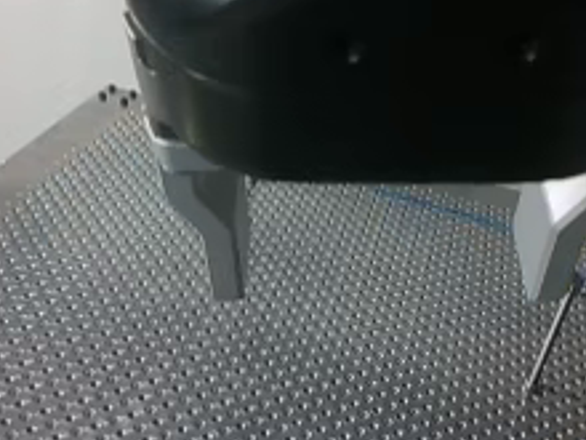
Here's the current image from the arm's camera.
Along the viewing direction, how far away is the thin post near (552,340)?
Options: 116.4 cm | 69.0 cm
69.0 cm
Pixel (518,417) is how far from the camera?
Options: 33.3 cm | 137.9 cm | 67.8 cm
67.8 cm
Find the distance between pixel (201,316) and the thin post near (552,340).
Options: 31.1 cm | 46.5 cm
31.1 cm
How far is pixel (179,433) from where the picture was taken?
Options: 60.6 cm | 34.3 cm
60.6 cm
